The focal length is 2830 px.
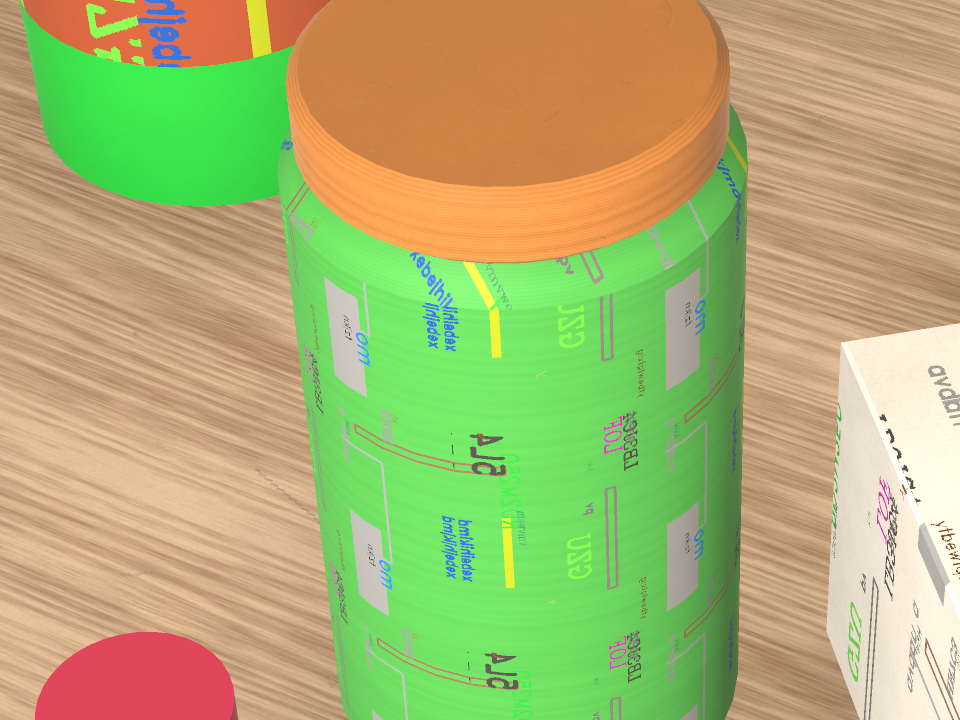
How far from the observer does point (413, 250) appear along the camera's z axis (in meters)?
0.43

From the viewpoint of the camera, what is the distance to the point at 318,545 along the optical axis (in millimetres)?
577

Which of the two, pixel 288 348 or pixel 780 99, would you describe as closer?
pixel 288 348

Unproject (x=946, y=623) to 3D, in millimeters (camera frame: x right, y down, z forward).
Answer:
(76, 43, 460)

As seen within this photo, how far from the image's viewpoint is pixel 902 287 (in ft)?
2.06

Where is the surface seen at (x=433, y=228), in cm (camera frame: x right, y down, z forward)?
(-0.7, -2.0, 42.8)

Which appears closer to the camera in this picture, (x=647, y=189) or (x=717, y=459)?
(x=647, y=189)

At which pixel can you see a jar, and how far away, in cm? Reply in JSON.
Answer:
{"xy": [522, 353], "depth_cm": 43.8}

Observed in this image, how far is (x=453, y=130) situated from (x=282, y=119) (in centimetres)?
22.1

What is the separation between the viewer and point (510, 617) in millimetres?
478

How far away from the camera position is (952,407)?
1.597ft

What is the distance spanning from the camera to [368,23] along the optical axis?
0.46m

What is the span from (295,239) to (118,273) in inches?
7.86

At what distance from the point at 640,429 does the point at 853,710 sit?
108mm

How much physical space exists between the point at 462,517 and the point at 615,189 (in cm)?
6.8

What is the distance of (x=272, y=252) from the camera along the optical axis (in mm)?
648

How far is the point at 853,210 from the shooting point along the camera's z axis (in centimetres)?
64.9

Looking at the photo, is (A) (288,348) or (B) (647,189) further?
(A) (288,348)
